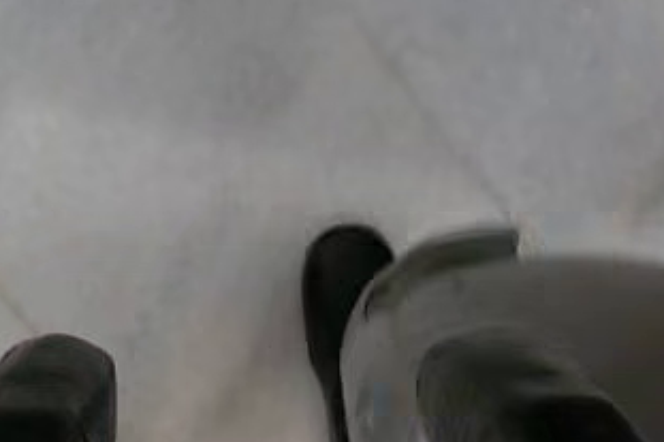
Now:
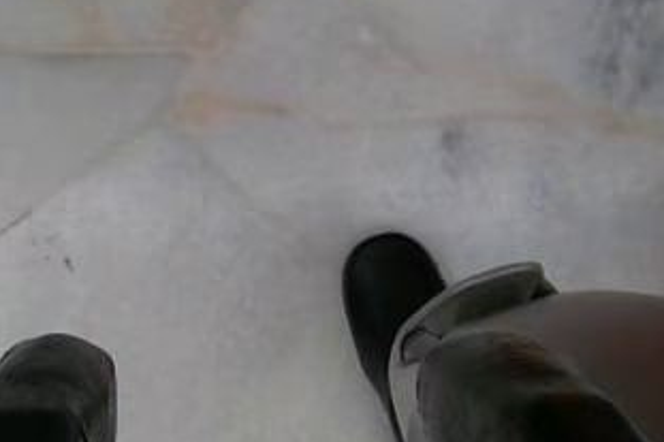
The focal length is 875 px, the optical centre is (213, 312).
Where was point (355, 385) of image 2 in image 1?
[350, 143]
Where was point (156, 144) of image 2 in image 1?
out of view
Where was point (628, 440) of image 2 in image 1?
on the gripper
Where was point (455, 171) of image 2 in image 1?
out of view
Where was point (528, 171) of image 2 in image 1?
out of view
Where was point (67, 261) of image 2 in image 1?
out of view
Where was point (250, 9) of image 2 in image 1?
out of view
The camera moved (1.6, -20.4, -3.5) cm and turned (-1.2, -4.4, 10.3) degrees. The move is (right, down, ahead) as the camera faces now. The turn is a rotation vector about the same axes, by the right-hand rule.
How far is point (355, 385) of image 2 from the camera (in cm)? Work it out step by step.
Match in image 1: (350, 143)
Lens distortion: small
Corrected for the turn = (350, 143) rotated by (1.2, 4.4, -10.3) degrees = (385, 93)
Shift in y = 93 - 385 = -292 px
Pixels from centre = 93 - 312 = -219 px
Depth = (focal length * move down - pixels from centre * move ahead) / shift = (875 * (-20.4) - (-219) * (-3.5)) / (-292) = (-17850 - 766.5) / (-292) = -18616.5 / (-292) = 63.8 cm
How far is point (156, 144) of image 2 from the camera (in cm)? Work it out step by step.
Match in image 1: out of view, so can't triangulate
Depth by eye ≈ 62.9 cm
